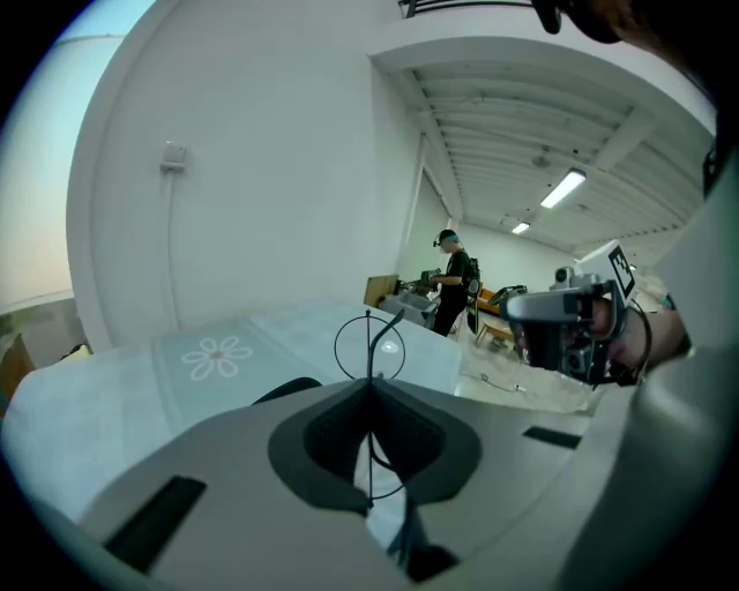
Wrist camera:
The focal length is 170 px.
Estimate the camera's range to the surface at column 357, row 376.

34.6 cm

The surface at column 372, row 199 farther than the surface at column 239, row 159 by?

75.6 cm

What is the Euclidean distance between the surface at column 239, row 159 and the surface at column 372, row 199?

93.6 cm

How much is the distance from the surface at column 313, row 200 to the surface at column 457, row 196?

394.6 cm

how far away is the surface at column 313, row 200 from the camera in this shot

80.8 cm

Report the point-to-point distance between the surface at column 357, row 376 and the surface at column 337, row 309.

35.0 cm

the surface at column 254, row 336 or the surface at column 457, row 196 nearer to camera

The surface at column 254, row 336

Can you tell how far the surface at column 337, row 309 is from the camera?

66.2 cm

